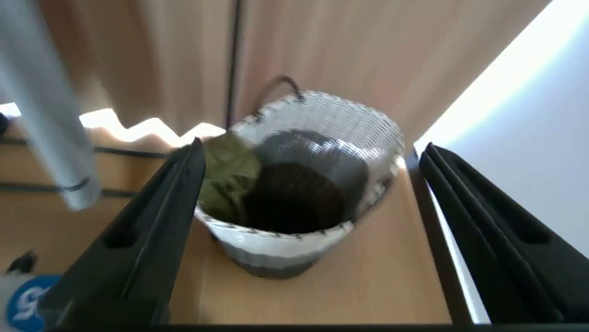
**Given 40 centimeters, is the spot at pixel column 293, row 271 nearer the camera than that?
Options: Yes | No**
No

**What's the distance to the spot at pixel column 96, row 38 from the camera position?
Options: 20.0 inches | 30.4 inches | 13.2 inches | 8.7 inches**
30.4 inches

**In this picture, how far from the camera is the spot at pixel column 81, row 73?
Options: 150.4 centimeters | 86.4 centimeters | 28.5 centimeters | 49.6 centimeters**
86.4 centimeters

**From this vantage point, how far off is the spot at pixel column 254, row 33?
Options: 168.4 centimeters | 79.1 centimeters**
79.1 centimeters

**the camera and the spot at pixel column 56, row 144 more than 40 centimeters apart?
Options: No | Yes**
Yes

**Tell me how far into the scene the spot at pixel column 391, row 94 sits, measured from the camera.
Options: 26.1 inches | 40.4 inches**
40.4 inches

